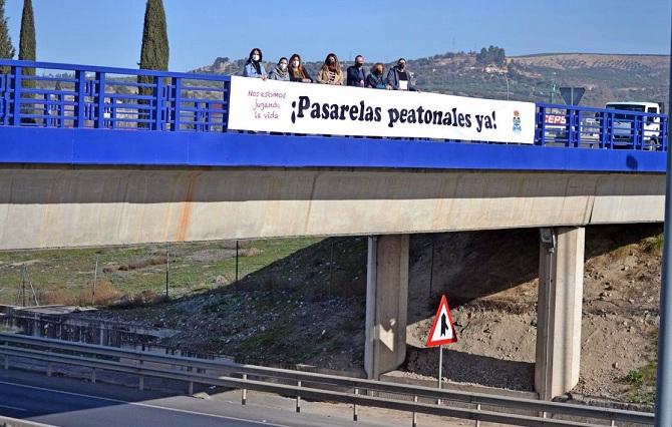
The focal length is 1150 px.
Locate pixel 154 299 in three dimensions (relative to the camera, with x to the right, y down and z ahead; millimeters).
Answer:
(-6330, 2999, 40156)

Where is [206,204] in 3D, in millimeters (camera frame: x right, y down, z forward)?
(-1848, -121, 16344)

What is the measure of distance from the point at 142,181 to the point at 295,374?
7.66 meters

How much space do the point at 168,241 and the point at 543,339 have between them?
39.1ft

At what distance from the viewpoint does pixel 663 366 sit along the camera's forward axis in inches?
303

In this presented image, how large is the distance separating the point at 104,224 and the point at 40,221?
96cm

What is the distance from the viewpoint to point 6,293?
45188mm

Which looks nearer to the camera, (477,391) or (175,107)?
(175,107)

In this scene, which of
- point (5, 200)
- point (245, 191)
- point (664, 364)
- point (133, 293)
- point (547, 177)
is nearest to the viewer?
point (664, 364)

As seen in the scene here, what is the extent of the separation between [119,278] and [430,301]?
2240 cm

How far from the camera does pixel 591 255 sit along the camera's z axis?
29.5 meters

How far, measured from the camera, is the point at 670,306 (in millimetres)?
7625

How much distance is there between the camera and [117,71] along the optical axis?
50.4 feet

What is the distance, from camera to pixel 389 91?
1884cm

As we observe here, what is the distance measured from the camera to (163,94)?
16500mm

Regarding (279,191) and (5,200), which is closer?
(5,200)

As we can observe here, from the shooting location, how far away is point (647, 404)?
22594 mm

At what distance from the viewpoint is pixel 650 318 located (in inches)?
1033

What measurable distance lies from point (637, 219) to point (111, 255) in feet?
117

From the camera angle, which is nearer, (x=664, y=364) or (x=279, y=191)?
(x=664, y=364)

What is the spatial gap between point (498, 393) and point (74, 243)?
12595mm

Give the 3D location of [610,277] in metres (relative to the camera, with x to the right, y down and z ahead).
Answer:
(6.82, 1.58, 28.55)

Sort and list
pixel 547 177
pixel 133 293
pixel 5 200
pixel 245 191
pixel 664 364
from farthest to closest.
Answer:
1. pixel 133 293
2. pixel 547 177
3. pixel 245 191
4. pixel 5 200
5. pixel 664 364
